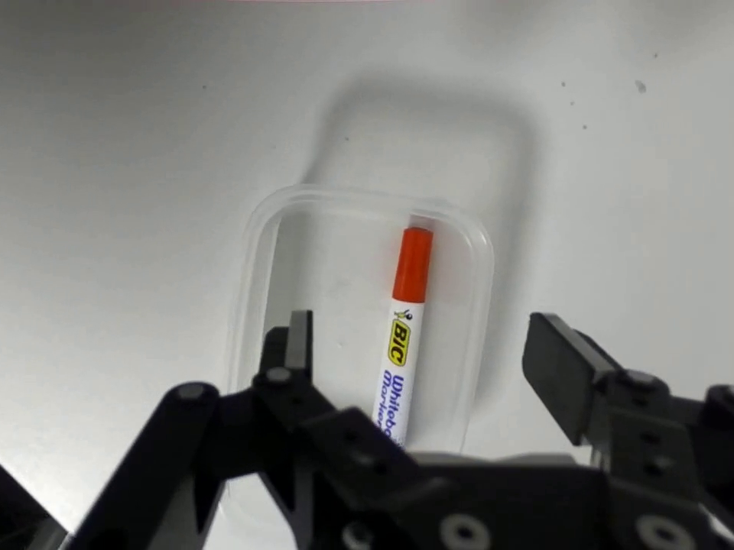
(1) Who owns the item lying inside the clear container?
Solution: The photo can't show who owns it.
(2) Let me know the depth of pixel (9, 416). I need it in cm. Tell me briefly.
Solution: Maybe 28.0 cm.
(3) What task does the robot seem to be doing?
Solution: It seems to be either picking a marker out of a clear plastic container or having just put it in.
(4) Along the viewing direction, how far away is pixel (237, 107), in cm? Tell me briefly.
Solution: About 26.8 cm from the camera.
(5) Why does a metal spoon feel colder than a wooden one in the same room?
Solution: Metal conducts heat away from your hand faster than wood does.
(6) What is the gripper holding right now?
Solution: Nothing that can be seen
